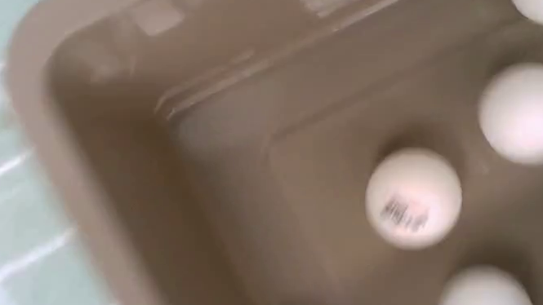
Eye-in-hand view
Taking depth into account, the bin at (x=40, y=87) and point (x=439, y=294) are 20 cm apart.
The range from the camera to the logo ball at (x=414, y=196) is 29 cm.
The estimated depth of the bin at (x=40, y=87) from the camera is 24 cm.
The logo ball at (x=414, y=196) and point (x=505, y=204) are 7 cm apart.
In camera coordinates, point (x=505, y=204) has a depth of 33 cm.
